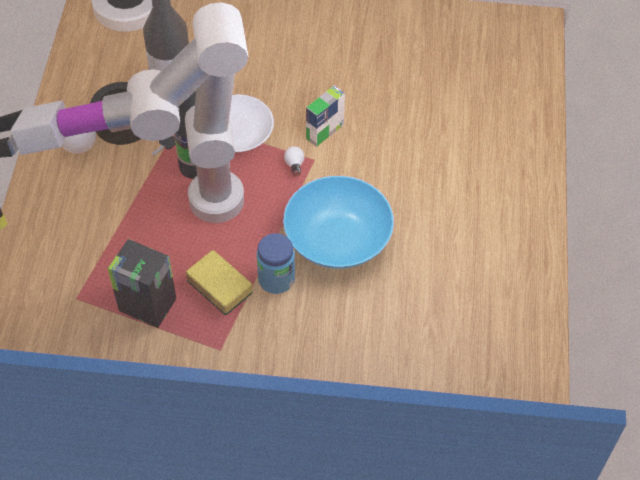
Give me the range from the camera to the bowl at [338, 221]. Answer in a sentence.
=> I'd estimate 2.04 m.
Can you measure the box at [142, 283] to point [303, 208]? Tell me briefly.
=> About 0.34 m, straight-line.
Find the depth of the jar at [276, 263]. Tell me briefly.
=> Estimated at 1.88 m.
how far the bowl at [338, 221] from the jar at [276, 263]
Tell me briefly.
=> 0.20 m or so.
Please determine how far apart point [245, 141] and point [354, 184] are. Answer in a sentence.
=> That's roughly 0.23 m.
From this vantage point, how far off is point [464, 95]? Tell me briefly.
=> Around 2.20 m.
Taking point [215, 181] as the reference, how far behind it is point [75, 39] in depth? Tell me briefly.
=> Looks like 0.30 m.
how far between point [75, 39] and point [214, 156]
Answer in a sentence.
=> I'd say 0.54 m.
